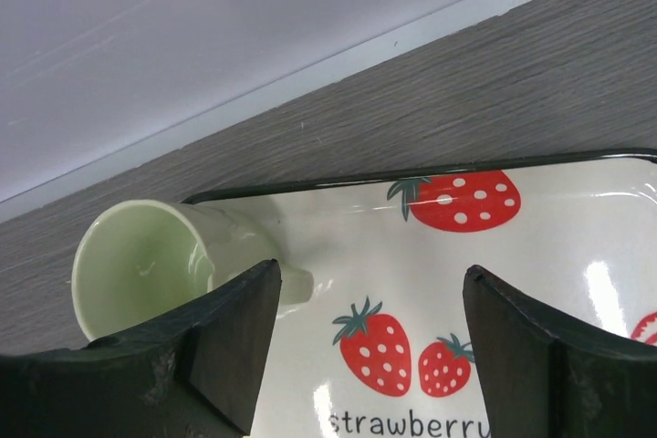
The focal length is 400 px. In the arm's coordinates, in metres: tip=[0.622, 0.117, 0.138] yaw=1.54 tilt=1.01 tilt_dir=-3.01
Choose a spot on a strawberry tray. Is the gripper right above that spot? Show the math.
Strawberry tray: at (596, 227)
Where the gripper would land: (415, 270)
Error right in the picture ≈ 0.106 m
Error up in the picture ≈ 0.024 m
Picture right, in the arm's axes = (cos(yaw), sin(yaw)) = (cos(1.54), sin(1.54)) = (0.031, 1.000)
Picture up, in the arm's axes = (-sin(yaw), cos(yaw)) = (-1.000, 0.031)
Move = error right * picture right + error up * picture up = 0.106 * (0.031, 1.000) + 0.024 * (-1.000, 0.031) = (-0.021, 0.107) m
Target = tip + move = (0.622, 0.117) + (-0.021, 0.107) = (0.601, 0.224) m
Distance to move = sqrt((-0.021)^2 + 0.107^2) = 0.109 m
Lined up (within 0.02 m)? 0.109 >= 0.02, so no
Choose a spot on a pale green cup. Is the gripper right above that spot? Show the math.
Pale green cup: at (161, 251)
Where the gripper would land: (415, 270)
Error right in the picture ≈ -0.147 m
Error up in the picture ≈ 0.012 m
Picture right, in the arm's axes = (cos(yaw), sin(yaw)) = (cos(1.54), sin(1.54)) = (0.031, 1.000)
Picture up, in the arm's axes = (-sin(yaw), cos(yaw)) = (-1.000, 0.031)
Move = error right * picture right + error up * picture up = -0.147 * (0.031, 1.000) + 0.012 * (-1.000, 0.031) = (-0.017, -0.147) m
Target = tip + move = (0.622, 0.117) + (-0.017, -0.147) = (0.605, -0.030) m
Distance to move = sqrt((-0.017)^2 + (-0.147)^2) = 0.148 m
Lined up (within 0.02 m)? 0.148 >= 0.02, so no
